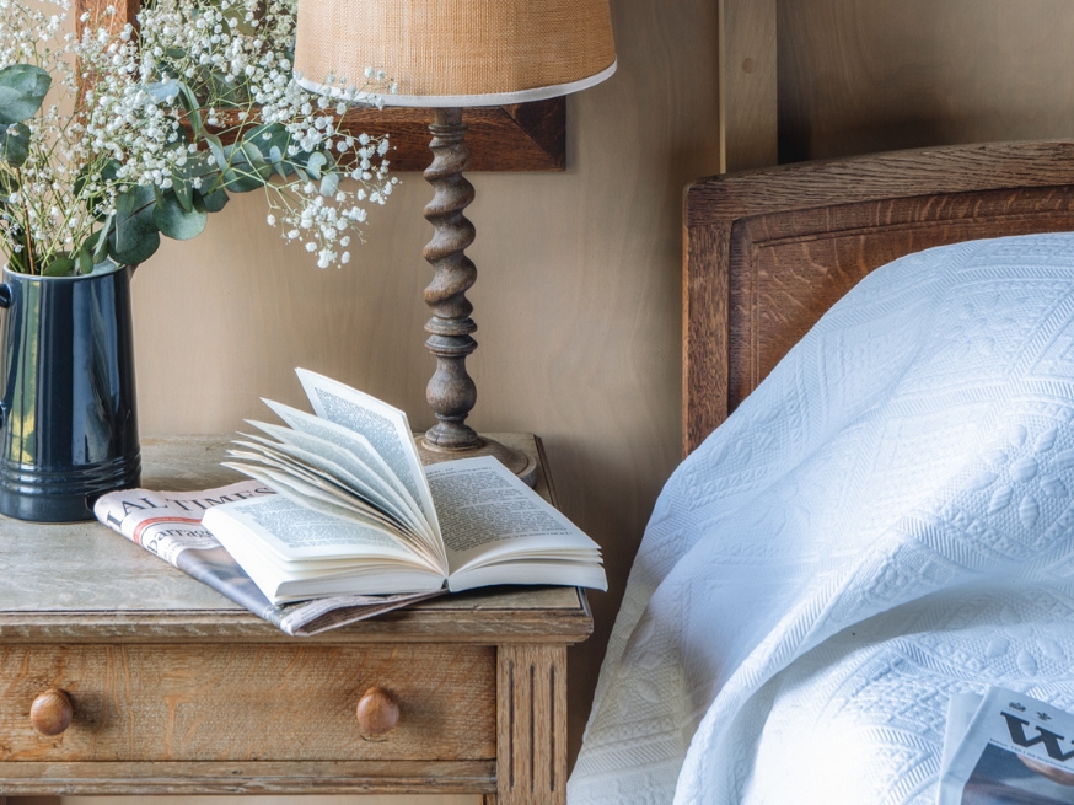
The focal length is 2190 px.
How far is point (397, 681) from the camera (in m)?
1.478
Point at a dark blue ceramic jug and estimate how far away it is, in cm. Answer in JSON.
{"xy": [58, 391], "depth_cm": 155.6}
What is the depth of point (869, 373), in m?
1.580
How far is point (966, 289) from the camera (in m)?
1.562
